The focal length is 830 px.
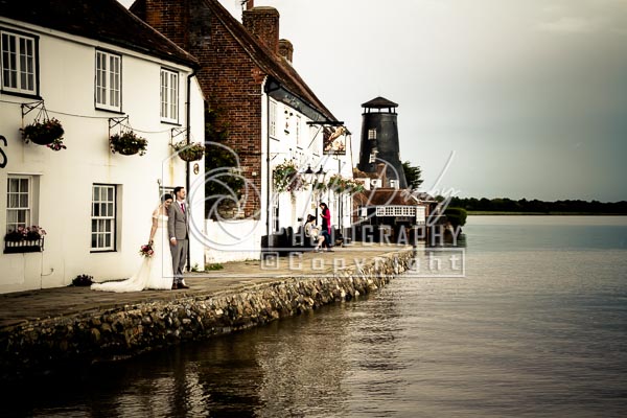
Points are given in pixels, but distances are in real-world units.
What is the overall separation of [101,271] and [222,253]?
727 cm

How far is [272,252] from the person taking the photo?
3027 centimetres

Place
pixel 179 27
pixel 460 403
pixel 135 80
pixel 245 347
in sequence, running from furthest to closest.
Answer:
pixel 179 27
pixel 135 80
pixel 245 347
pixel 460 403

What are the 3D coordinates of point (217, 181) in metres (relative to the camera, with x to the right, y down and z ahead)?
(-3.26, -0.94, 28.27)

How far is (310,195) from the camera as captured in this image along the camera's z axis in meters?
37.3

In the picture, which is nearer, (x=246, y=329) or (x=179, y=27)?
(x=246, y=329)

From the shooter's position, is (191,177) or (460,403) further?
(191,177)

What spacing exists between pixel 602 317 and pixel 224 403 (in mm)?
14623

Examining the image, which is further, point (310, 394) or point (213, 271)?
point (213, 271)

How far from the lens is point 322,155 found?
44.2m

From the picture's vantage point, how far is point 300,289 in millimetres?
21938

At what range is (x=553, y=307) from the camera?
82.2 feet

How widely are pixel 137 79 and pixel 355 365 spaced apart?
9225 millimetres

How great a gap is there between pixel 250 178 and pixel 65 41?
12.4 meters

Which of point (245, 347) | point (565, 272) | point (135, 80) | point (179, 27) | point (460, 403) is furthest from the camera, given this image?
point (565, 272)

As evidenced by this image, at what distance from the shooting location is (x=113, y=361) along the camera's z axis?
14.2 meters

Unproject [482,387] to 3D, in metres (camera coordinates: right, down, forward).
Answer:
(2.73, 2.88, 13.39)

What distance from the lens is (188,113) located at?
22500 millimetres

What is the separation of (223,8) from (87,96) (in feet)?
52.8

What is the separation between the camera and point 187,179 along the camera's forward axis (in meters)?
22.3

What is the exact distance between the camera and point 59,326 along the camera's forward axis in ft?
41.8

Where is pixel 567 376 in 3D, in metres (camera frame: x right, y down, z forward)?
(4.44, 2.92, 14.45)

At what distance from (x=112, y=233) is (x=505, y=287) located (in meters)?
17.0
